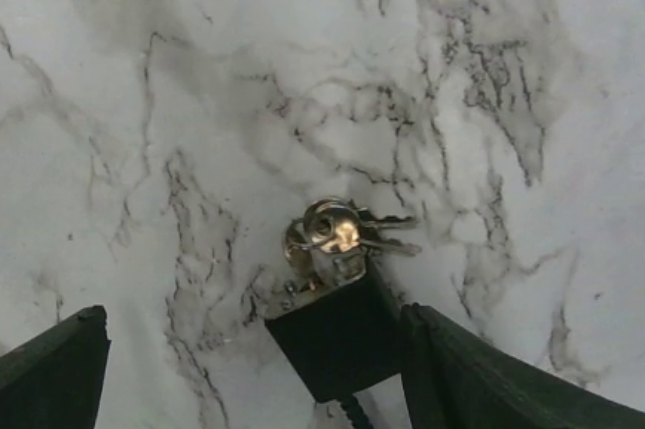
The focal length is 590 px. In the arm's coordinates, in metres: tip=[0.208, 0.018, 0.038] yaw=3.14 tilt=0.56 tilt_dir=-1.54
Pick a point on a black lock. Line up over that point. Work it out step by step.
Black lock: pixel (336, 330)
Where the gripper would land: (261, 282)
Gap right in the picture ≈ 0.021 m
Gap up in the picture ≈ -0.006 m
Picture right, in the arm's axes = (cos(yaw), sin(yaw)) = (cos(3.14), sin(3.14)) = (-1.000, 0.002)
Picture up, in the arm's axes = (-sin(yaw), cos(yaw)) = (-0.002, -1.000)
Move = gap right · picture right + gap up · picture up = 0.021 · (-1.000, 0.002) + (-0.006) · (-0.002, -1.000) = (-0.021, 0.006) m
New position = tip + move = (0.208, 0.018) + (-0.021, 0.006) = (0.187, 0.024) m
Distance to move = √((-0.021)² + 0.006²) = 0.022 m
Lined up before the move (within 0.02 m)? 0.022 ≥ 0.02, so no
